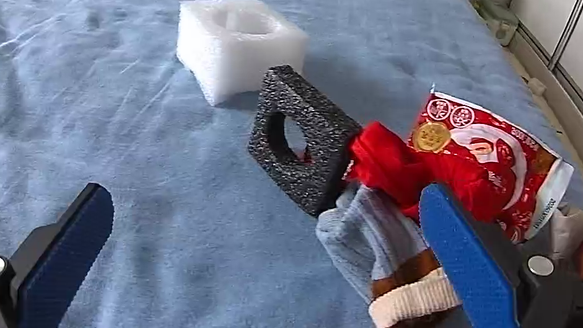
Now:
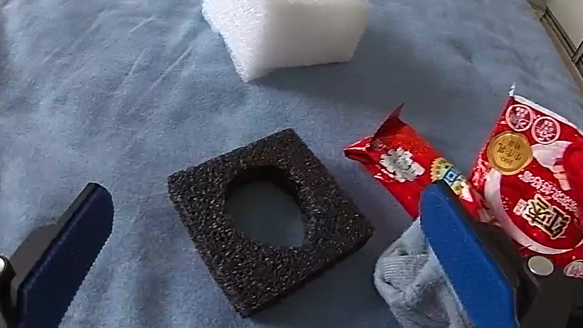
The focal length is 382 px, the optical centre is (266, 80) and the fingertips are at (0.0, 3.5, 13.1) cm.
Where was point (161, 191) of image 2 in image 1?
[149, 185]
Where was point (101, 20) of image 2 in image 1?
[96, 66]
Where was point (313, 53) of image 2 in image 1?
[264, 79]
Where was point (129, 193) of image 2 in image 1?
[126, 188]
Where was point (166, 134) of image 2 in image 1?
[152, 146]
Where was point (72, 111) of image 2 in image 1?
[79, 134]
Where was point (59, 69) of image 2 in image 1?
[66, 104]
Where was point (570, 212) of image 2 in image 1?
[489, 181]
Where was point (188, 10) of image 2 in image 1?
[165, 54]
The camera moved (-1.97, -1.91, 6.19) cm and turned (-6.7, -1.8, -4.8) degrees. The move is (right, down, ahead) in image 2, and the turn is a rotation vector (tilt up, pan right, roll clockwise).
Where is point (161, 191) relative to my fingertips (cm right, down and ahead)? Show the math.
Same point in image 1: (149, 185)
Lens distortion: small
With the camera's turn undone = (149, 185) rotated by (6.7, 1.8, 4.8) degrees = (158, 128)
Shift in y = 128 − 191 = -63 px
Pixels from centre = 128 − 80 = 48 px
Depth = (focal length × move down − pixels from centre × move ahead) ÷ shift = (382 × (-1.91) − 48 × 6.19) ÷ (-63) = (-729.62 − 297.12) ÷ (-63) = -1026.74 ÷ (-63) = 16.3 cm
Right of the camera ≈ -4.8 cm
Down from the camera ≈ 5.0 cm
From the fingertips = (right, down, depth) − fingertips = (-4.8, 5.0, 16.3) − (0.0, 3.5, 13.1) = (-4.8, 1.5, 3.2) cm
Between the fingers? no
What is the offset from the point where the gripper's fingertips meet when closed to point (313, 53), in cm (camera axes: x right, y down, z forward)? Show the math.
Same point in image 1: (264, 79)
Lens distortion: small
With the camera's turn undone = (264, 79) rotated by (6.7, 1.8, 4.8) degrees = (278, 34)
Shift in x = 278 − 313 = -35 px
Pixels from centre = 278 − 266 = 12 px
Depth = (focal length × move right − pixels from centre × move ahead) ÷ shift = (382 × (-1.97) − 12 × 6.19) ÷ (-35) = (-752.54 − 74.28) ÷ (-35) = -826.82 ÷ (-35) = 23.6 cm
Right of the camera = (x − centre x) × depth ÷ focal length = (313 − 266) × 23.6 ÷ 382 = 2.9 cm
Down from the camera = (y − centre y) × depth ÷ focal length = (53 − 80) × 23.6 ÷ 382 = -1.7 cm
From the fingertips = (right, down, depth) − fingertips = (2.9, -1.7, 23.6) − (0.0, 3.5, 13.1) = (2.9, -5.2, 10.5) cm
Between the fingers? no
